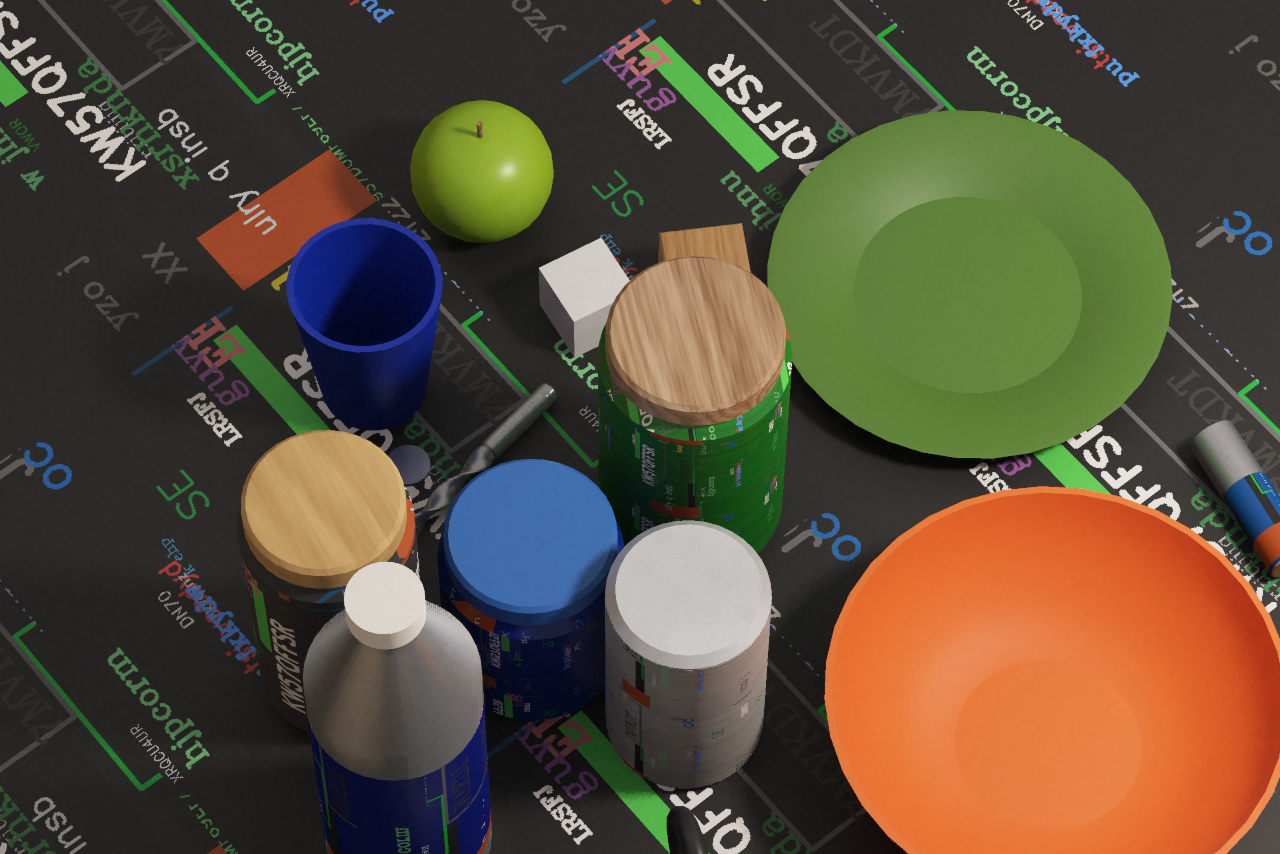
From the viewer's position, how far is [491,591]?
5.800 ft

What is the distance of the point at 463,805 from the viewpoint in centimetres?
174.5

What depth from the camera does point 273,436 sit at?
1918 mm

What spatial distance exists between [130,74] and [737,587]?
0.44 m

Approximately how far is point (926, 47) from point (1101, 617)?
0.993 ft

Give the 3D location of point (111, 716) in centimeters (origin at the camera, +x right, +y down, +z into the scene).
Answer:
(-22.2, 12.1, 185.3)

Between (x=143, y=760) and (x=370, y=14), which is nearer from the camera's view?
(x=143, y=760)

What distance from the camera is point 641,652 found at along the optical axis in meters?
1.74

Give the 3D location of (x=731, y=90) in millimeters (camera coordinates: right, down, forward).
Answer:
(42, -153, 2005)

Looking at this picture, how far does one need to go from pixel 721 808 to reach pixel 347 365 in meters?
0.24

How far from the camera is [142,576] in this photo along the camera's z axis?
1.89 metres

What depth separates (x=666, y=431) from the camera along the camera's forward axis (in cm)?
177.2

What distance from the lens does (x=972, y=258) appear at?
1.96m

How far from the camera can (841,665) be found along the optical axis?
181.7cm

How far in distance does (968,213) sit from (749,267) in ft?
0.38

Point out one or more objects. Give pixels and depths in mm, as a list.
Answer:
- jar (531, 584): 1769 mm

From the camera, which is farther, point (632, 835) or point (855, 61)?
point (855, 61)

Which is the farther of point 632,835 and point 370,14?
point 370,14
